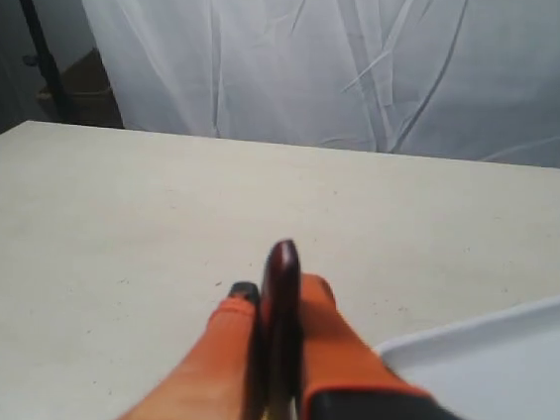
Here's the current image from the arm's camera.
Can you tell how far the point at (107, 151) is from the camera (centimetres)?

I'd estimate 63.0 centimetres.

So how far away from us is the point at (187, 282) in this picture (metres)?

Approximately 0.396 metres.

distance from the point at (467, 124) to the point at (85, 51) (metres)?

Best guess: 0.790 metres.

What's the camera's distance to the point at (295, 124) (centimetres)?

I'd estimate 70.7 centimetres.

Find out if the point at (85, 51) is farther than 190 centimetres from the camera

no

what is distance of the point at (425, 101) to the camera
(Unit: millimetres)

The depth is 608 millimetres.

